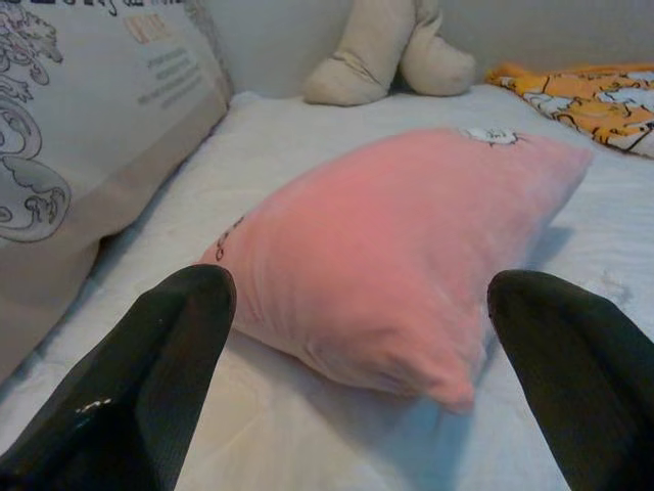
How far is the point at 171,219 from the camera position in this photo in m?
0.590

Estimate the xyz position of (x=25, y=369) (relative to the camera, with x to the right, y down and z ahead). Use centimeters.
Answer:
(-25.2, 10.3, 34.7)

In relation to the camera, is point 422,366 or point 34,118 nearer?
point 422,366

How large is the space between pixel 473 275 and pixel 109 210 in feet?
1.350

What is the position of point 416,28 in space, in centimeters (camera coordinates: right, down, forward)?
(23.3, -58.5, 113.1)

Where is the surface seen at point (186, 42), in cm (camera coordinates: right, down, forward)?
(-29.9, -42.2, 87.3)

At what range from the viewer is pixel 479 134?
1.474 feet

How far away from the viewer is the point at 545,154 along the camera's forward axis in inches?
16.99

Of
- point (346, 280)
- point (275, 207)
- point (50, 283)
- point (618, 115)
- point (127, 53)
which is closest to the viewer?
point (346, 280)

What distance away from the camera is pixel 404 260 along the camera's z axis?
268mm

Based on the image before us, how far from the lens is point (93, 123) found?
0.492m

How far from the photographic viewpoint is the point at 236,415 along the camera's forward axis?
0.318 metres

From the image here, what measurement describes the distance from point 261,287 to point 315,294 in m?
0.055

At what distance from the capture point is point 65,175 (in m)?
0.423

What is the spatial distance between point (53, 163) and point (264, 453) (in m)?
0.340

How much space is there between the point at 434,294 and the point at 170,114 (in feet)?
2.011

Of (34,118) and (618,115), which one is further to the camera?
(618,115)

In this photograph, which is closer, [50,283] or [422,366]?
[422,366]

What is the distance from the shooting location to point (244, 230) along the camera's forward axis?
1.138 feet

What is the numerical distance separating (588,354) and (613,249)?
518 mm

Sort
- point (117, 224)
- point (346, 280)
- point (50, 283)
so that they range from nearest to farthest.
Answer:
1. point (346, 280)
2. point (50, 283)
3. point (117, 224)

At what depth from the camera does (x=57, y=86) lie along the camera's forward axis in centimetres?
45.5

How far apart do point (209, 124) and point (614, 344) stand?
0.963 m
